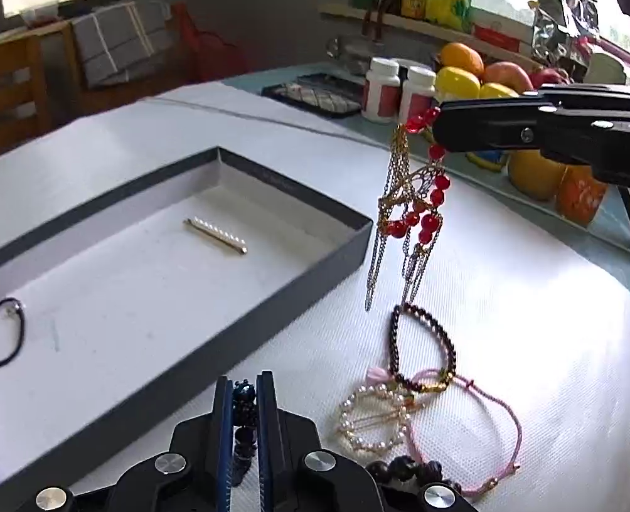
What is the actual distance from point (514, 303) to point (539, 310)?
2.5 centimetres

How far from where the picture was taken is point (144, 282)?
0.819 ft

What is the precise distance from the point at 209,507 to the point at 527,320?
0.923 ft

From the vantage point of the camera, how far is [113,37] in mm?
900

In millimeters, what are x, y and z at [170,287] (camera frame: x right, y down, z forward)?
(-97, 20, 249)

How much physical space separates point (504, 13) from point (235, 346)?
3.423 ft

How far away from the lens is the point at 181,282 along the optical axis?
0.25 m

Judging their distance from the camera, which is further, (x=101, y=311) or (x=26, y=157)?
(x=26, y=157)

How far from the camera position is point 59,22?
82.7 centimetres

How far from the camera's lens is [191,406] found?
0.19m

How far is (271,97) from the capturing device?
58.2 cm

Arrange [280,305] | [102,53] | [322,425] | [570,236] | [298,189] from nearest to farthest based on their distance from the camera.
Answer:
[322,425]
[280,305]
[298,189]
[570,236]
[102,53]

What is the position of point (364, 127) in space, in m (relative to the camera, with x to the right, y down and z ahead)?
(0.074, -0.179, 0.521)

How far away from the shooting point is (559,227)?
0.40m

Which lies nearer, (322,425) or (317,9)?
(322,425)

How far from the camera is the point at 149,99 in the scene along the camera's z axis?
561mm

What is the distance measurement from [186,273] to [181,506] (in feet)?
0.70

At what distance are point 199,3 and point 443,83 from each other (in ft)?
3.44

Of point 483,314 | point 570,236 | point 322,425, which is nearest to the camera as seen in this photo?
point 322,425

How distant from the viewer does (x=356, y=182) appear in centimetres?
39.4

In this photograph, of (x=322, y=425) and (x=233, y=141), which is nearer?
(x=322, y=425)

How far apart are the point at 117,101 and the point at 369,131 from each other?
0.88 m

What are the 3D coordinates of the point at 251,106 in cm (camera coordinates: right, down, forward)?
(-8.8, -22.4, 54.3)
